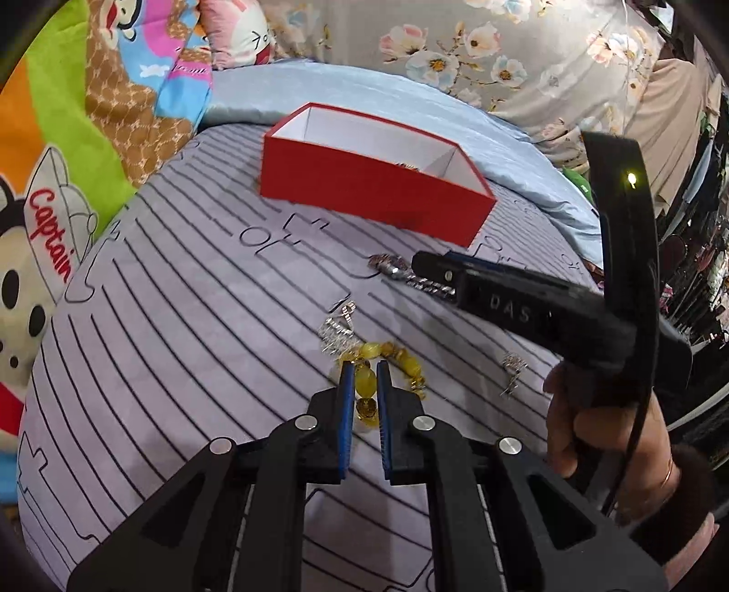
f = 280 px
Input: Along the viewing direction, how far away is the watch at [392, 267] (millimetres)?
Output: 226 millimetres or so.
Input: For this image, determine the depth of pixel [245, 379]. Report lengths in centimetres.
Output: Approximately 14.4 centimetres.
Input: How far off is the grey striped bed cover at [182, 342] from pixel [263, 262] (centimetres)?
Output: roughly 8.4 centimetres
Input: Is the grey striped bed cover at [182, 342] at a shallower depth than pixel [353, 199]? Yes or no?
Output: yes
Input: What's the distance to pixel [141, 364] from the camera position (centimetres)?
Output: Around 12.4 centimetres.
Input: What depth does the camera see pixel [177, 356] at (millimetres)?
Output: It's 137 millimetres away.
